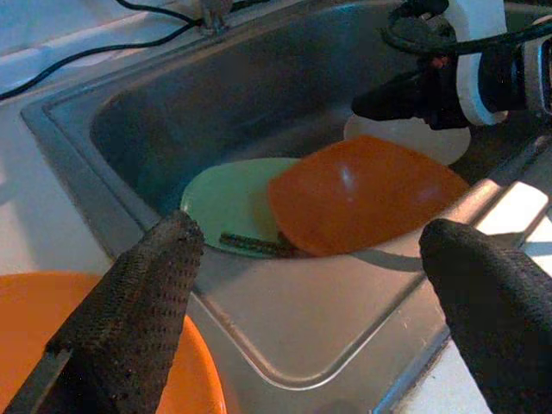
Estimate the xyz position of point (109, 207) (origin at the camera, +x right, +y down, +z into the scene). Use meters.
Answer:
(-0.105, -0.001, 0.214)

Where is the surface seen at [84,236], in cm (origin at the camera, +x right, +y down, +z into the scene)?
(-11.4, 1.6, 20.2)

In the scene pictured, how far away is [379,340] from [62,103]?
35.9cm

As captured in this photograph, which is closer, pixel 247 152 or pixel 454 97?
pixel 454 97

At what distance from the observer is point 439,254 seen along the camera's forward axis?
9.2 centimetres

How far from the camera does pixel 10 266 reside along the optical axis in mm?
197

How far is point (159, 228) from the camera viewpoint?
0.088 meters

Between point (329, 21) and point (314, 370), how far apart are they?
18.56 inches

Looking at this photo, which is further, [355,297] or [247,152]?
[247,152]

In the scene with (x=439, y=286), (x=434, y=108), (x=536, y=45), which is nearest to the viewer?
(x=439, y=286)

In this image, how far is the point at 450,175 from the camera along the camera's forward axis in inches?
11.55

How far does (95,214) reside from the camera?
0.210m

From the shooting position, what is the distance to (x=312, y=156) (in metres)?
0.390

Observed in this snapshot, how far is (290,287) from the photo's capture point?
0.506 ft

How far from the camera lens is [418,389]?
4.85 inches

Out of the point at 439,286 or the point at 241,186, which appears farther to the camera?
the point at 241,186

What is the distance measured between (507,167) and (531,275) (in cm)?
14.8

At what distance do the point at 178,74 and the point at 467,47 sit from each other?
0.304 meters

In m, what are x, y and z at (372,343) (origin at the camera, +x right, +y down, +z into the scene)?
(0.034, 0.051, 0.131)

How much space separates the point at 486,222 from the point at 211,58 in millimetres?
361

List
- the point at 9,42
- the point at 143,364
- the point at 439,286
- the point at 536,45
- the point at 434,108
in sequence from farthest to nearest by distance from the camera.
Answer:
the point at 9,42, the point at 434,108, the point at 536,45, the point at 439,286, the point at 143,364

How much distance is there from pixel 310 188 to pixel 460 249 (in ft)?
0.984

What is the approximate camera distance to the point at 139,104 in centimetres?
38.3
